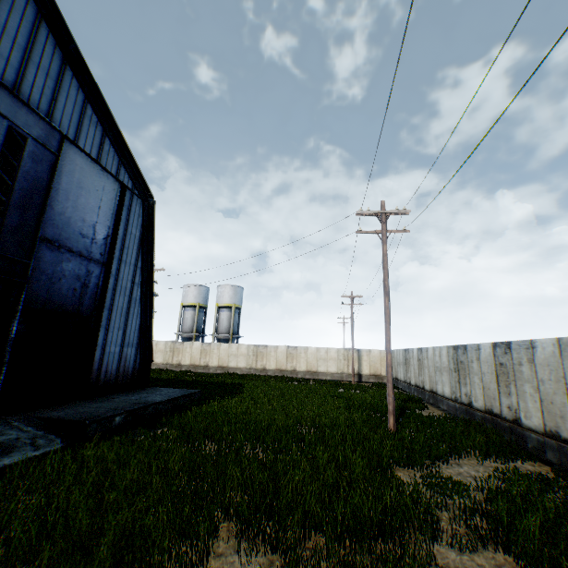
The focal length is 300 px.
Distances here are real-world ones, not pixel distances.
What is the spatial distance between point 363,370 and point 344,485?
29.1 metres

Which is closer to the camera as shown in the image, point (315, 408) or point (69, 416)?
point (69, 416)

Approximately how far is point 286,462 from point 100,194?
1400 cm

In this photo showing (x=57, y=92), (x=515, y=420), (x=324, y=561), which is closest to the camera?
(x=324, y=561)

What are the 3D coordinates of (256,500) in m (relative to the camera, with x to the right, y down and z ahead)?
(-0.51, 3.95, 5.46)

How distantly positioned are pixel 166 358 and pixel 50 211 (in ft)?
98.2

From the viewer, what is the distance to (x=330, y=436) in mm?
9574

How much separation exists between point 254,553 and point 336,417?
8.82m

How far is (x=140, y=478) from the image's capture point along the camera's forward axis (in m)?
6.37

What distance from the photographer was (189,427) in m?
10.4

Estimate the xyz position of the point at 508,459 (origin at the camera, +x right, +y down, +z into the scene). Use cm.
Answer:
(697, 545, 920)

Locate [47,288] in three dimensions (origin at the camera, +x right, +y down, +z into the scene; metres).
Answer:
(-9.16, 0.18, 11.53)

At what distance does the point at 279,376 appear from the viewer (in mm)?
34157

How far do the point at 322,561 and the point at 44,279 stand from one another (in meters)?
12.7

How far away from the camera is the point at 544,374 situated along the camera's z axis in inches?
362

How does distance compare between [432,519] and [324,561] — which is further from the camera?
[432,519]

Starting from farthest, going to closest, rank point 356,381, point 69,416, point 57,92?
1. point 356,381
2. point 57,92
3. point 69,416

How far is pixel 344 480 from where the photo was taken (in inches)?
255

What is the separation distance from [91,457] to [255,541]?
5.13 meters

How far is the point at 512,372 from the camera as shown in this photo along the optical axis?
35.6 ft

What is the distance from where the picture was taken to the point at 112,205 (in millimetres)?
14812

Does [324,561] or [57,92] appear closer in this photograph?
[324,561]

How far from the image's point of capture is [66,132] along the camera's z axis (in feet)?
40.0
